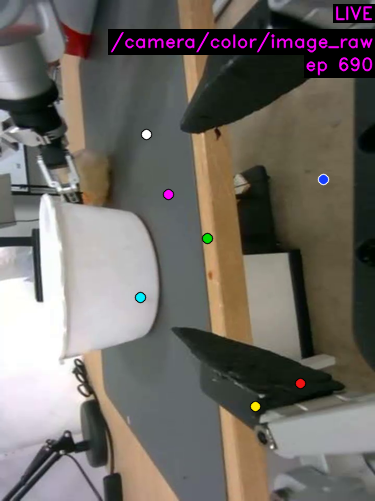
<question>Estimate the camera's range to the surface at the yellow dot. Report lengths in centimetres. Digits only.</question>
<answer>7.8</answer>
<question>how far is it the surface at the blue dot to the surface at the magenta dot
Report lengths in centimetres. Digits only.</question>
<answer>90.4</answer>
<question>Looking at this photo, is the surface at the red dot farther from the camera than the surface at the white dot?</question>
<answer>No.</answer>
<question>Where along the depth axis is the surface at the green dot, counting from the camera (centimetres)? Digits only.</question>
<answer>24.8</answer>
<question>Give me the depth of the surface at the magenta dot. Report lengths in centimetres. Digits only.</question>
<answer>29.4</answer>
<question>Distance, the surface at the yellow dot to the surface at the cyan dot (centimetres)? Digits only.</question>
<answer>23.6</answer>
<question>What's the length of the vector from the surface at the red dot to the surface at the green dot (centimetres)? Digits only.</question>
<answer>17.4</answer>
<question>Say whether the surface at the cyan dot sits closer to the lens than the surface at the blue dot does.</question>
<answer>Yes.</answer>
